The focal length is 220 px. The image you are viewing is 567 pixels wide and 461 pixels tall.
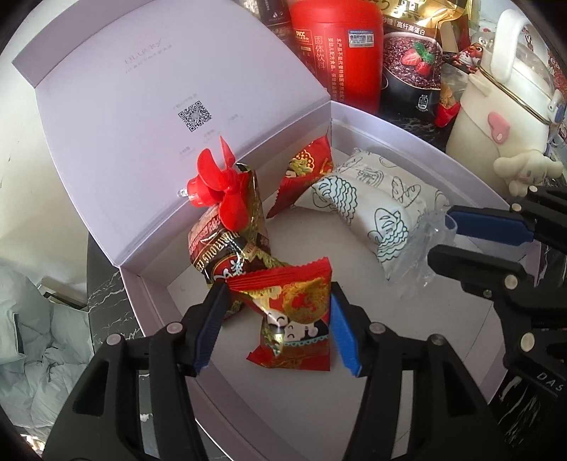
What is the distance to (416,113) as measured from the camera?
222mm

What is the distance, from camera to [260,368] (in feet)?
0.41

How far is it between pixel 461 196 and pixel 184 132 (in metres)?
0.21

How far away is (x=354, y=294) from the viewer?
139 mm

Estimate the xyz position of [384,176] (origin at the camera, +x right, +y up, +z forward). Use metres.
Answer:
(0.069, 0.033, 0.125)

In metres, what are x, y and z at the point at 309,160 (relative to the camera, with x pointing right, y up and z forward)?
(0.025, 0.051, 0.158)

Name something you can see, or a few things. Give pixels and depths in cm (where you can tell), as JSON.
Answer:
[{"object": "red snack packet", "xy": [292, 316], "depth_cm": 10.2}, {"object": "cream bottle", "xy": [496, 106]}, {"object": "red canister", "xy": [337, 53], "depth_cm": 15.6}, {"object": "white illustrated pouch", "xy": [372, 206], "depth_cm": 11.7}, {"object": "red plastic propeller", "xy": [216, 188], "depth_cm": 10.4}, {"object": "dark foil bag", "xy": [230, 241], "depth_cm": 11.6}]

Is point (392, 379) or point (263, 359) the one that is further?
point (263, 359)

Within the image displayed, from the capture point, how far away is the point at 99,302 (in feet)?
0.58

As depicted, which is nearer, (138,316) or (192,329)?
(192,329)

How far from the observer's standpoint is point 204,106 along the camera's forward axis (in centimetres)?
13.4

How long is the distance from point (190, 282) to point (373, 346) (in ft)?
0.48

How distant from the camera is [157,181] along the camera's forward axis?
0.420 feet

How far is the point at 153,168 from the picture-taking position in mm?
127

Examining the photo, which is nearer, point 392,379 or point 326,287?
point 392,379

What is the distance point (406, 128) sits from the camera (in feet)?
0.71

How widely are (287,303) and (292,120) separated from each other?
0.13m

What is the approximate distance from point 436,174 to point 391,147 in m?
0.04
